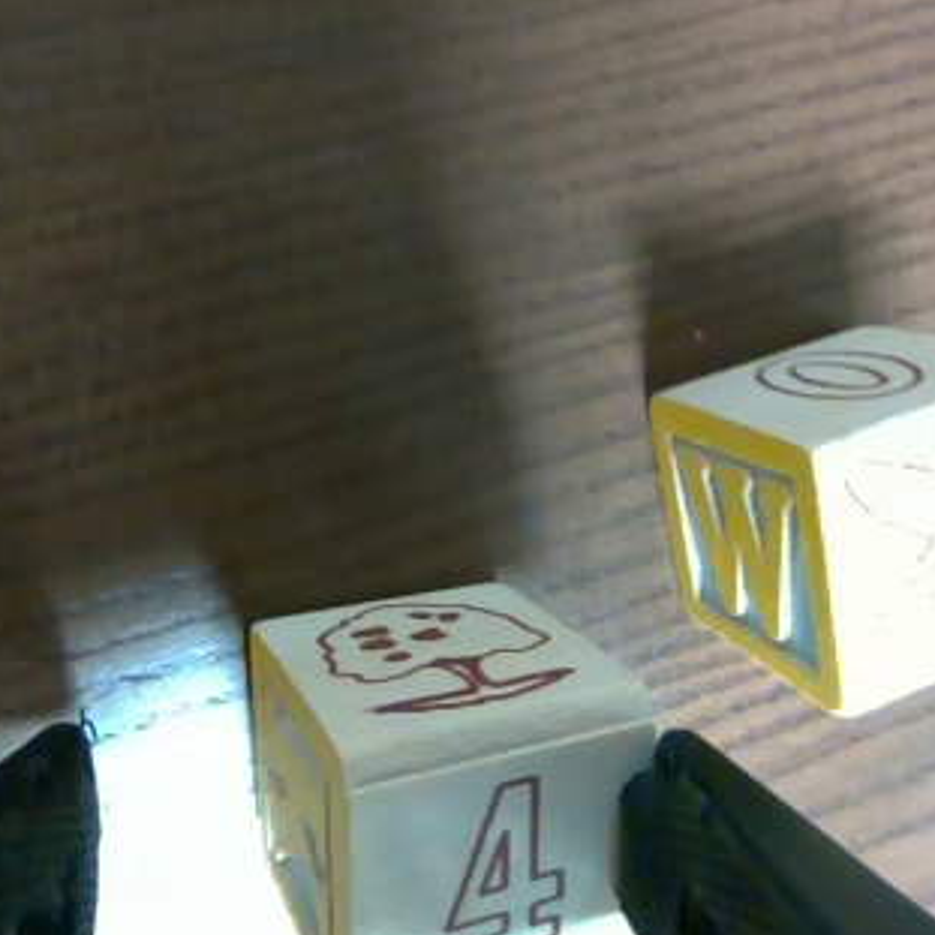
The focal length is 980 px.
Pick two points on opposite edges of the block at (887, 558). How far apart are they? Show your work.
Physical size ~ 4.1 cm
Opposite edges: (851, 332), (909, 691)
Apparent size = sqrt((909 - 851)**2 + (691 - 332)**2) = 364 px
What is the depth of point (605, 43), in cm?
10.5
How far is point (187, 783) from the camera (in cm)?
11.0
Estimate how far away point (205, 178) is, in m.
0.097
